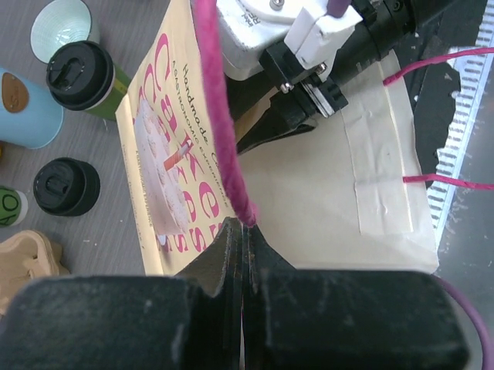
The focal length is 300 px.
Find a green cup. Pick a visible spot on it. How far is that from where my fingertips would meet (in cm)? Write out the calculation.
Where the fingertips would meet: pixel (240, 223), depth ≈ 14.9 cm
Green cup: pixel (12, 200), depth ≈ 47.1 cm
Forward = object depth − fingertip depth = 47.1 − 14.9 = 32.2 cm
Right of the fingertips ≈ -36.6 cm
Down from the fingertips ≈ 0.3 cm
Straight-line distance = √(forward² + right² + down²) = √(32.2² + (-36.6)² + 0.3²) = 48.7 cm
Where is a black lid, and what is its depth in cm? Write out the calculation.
Location: (65, 188)
Edges: (66, 158), (66, 215)
Size in pixels = 215 − 158 = 57 px
Actual size ≈ 8.5 cm
Distance = focal length × actual size / size in pixels = 300 × 8.5 / 57 = 44.7 cm
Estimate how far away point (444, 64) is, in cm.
37.8
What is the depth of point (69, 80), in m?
0.363
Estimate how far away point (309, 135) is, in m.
0.402
